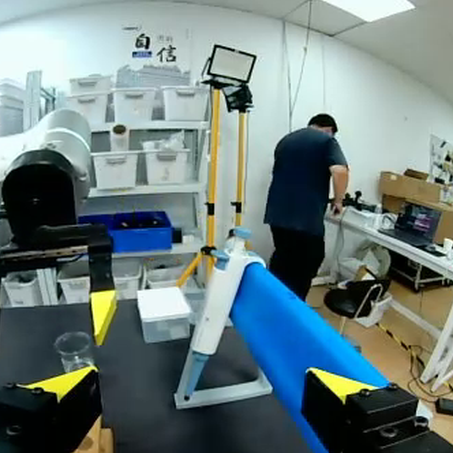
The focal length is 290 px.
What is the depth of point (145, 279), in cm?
207.3
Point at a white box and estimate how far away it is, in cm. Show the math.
Pixel: (163, 307)
Opposite edges: (141, 317), (190, 310)
Apparent size = √((190 − 141)² + (317 − 310)²) = 49 px
True size ≈ 10.5 cm
Depth = focal length × true size / apparent size = 290 × 10.5 / 49 = 62.1 cm
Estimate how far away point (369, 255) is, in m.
2.560
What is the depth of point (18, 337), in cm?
57.3
